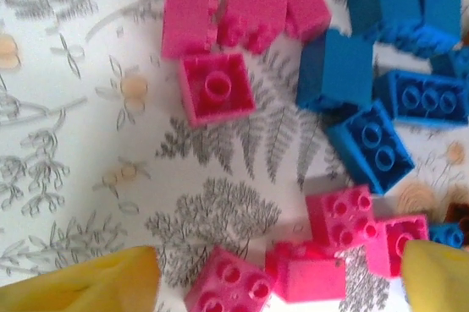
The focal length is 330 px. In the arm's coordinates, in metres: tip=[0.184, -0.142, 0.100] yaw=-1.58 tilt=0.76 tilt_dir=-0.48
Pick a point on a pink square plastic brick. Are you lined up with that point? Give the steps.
Pink square plastic brick: pixel (228, 295)
Going straight down, the gripper lands at: (214, 237)
Error right in the picture ≈ 0.003 m
Error up in the picture ≈ -0.024 m
Picture right, in the arm's axes = (cos(yaw), sin(yaw)) = (cos(-1.58), sin(-1.58)) = (-0.009, -1.000)
Picture up, in the arm's axes = (-sin(yaw), cos(yaw)) = (1.000, -0.009)
Move = error right * picture right + error up * picture up = 0.003 * (-0.009, -1.000) + (-0.024) * (1.000, -0.009) = (-0.024, -0.003) m
Goal = tip + move = (0.184, -0.142) + (-0.024, -0.003) = (0.160, -0.145) m
Length of the move = sqrt((-0.024)^2 + (-0.003)^2) = 0.024 m
Lined up (within 0.02 m)? 0.024 >= 0.02, so no
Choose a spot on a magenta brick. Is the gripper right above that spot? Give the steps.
Magenta brick: pixel (251, 15)
Going straight down, the gripper lands at: (214, 237)
Error right in the picture ≈ 0.007 m
Error up in the picture ≈ 0.109 m
Picture right, in the arm's axes = (cos(yaw), sin(yaw)) = (cos(-1.58), sin(-1.58)) = (-0.009, -1.000)
Picture up, in the arm's axes = (-sin(yaw), cos(yaw)) = (1.000, -0.009)
Move = error right * picture right + error up * picture up = 0.007 * (-0.009, -1.000) + 0.109 * (1.000, -0.009) = (0.109, -0.008) m
Goal = tip + move = (0.184, -0.142) + (0.109, -0.008) = (0.293, -0.150) m
Length of the move = sqrt(0.109^2 + (-0.008)^2) = 0.109 m
Lined up (within 0.02 m)? 0.109 >= 0.02, so no
